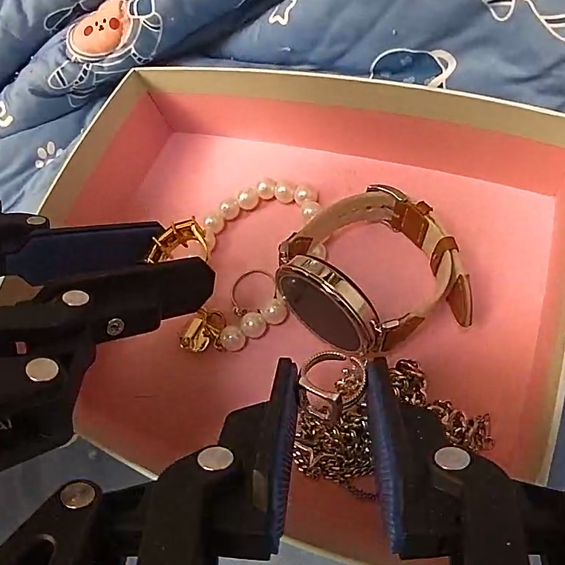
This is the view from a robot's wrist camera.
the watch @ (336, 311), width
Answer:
6.3 cm
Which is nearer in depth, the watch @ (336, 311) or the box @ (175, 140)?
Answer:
the watch
